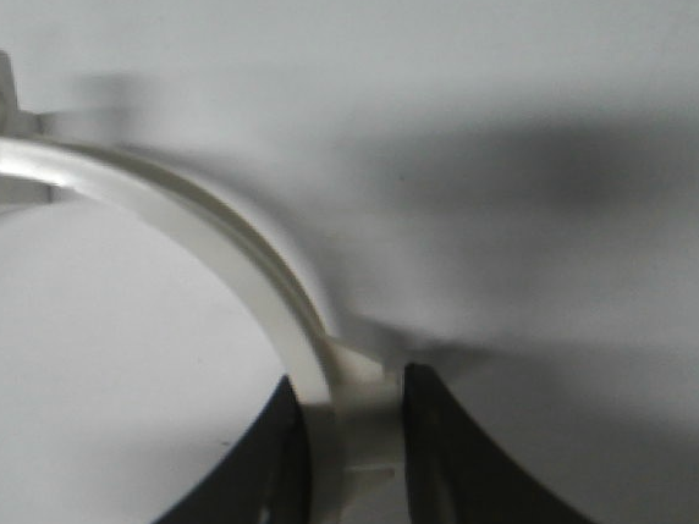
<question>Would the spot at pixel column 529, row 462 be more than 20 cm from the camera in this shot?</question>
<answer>no</answer>
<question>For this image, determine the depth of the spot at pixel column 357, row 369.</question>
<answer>I'd estimate 11.1 cm.</answer>
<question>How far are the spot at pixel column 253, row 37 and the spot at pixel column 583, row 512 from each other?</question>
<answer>They're about 13.1 cm apart.</answer>
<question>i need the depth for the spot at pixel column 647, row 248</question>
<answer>13.2 cm from the camera.</answer>
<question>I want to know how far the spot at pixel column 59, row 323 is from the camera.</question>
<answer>It's 14.8 cm away.</answer>
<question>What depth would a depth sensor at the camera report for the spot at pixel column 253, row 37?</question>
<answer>Somewhere near 13.7 cm.</answer>
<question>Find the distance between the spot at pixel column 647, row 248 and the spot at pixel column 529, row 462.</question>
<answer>The distance is about 5.5 cm.</answer>
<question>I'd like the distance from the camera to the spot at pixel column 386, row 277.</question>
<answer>It's 13.8 cm away.</answer>
